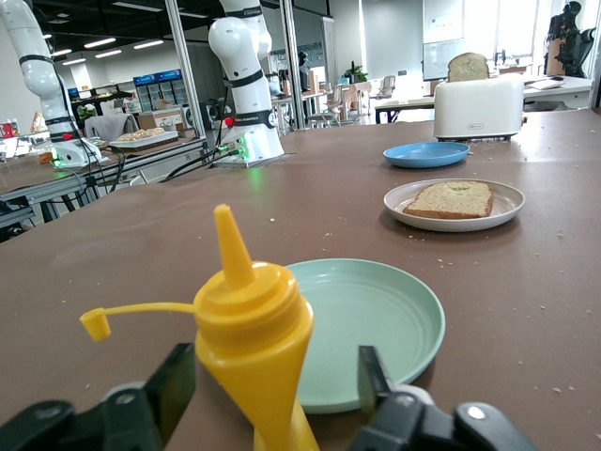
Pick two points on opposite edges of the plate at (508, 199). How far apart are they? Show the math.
Real size: about 18.9 cm
Opposite edges: (385, 205), (522, 205)
Size in pixels = 522 - 385 = 137 px
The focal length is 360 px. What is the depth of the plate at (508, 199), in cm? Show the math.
Depth = focal length * real size / size in pixels = 360 * 18.9 / 137 = 49.7 cm
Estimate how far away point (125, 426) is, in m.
0.10
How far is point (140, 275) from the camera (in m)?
0.49
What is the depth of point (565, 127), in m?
1.06
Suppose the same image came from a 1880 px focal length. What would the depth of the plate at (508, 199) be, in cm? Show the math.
Depth = focal length * real size / size in pixels = 1880 * 18.9 / 137 = 259.4 cm
